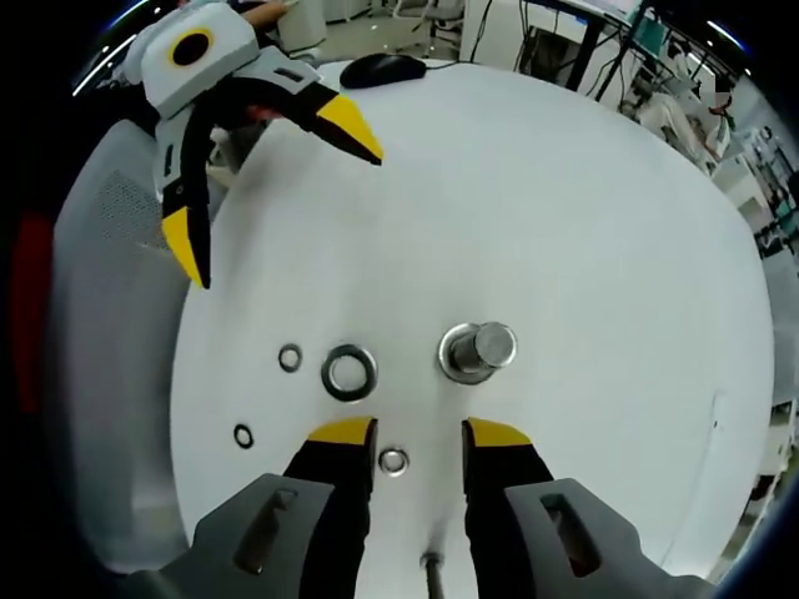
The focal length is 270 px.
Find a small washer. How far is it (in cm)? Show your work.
Pixel: (347, 396)
Edges: (329, 353), (369, 393)
Size in the image = sqrt((369 - 329)^2 + (393 - 353)^2) = 57 px
True size: about 3.5 cm
Depth = focal length * true size / size in the image = 270 * 3.5 / 57 = 16.6 cm
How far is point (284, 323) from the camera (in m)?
0.167
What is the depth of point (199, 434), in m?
0.145
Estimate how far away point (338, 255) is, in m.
0.179
